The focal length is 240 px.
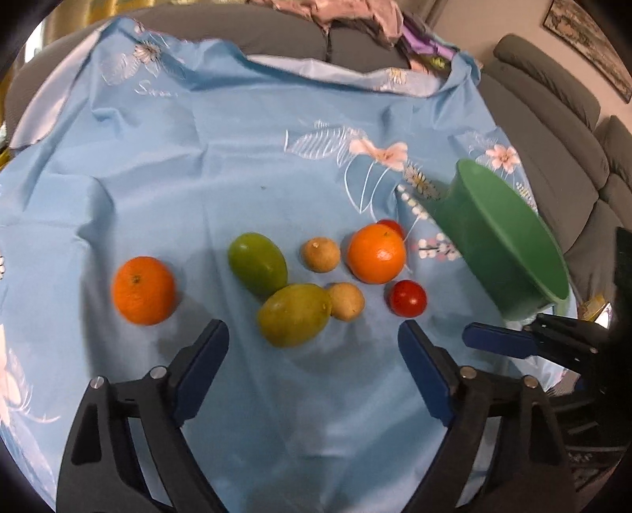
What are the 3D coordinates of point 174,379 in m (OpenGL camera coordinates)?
(-0.048, -0.041, -0.063)

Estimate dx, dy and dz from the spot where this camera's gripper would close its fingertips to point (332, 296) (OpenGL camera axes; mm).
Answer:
(10, 10, -22)

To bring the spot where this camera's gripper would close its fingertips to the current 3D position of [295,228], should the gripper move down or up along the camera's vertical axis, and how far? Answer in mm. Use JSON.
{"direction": "up", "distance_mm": 59}

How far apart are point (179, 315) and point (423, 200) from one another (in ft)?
0.965

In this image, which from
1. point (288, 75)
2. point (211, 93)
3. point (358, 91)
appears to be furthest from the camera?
point (358, 91)

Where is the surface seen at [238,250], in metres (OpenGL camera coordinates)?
(-0.048, 0.004, -0.144)

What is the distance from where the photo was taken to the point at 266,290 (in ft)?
0.482

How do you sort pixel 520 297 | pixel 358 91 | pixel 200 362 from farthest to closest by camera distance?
pixel 358 91 → pixel 520 297 → pixel 200 362

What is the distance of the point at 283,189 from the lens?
0.736 feet

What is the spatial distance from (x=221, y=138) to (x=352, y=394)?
239 mm

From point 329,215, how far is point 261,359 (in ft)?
0.460

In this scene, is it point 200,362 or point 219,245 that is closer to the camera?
point 200,362

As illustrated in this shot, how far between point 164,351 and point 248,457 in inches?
3.16

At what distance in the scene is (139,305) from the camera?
103 millimetres

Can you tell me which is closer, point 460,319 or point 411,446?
point 411,446

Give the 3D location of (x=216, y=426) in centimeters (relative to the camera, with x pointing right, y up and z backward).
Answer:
(-5.6, -9.5, -10.3)

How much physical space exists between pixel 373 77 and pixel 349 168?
0.392 metres

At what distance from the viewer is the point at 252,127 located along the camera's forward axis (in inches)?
10.09

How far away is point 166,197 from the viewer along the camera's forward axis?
177 mm

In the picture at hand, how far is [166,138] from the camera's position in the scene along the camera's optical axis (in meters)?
0.174

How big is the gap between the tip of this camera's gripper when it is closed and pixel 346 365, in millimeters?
43

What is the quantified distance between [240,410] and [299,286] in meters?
0.082

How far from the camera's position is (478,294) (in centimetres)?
17.4

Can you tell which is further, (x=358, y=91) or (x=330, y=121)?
(x=358, y=91)

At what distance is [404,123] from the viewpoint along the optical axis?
0.431 m

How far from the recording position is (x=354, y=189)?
246mm

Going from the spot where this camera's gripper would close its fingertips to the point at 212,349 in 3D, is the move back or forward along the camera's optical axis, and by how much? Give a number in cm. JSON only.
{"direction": "back", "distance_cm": 4.0}
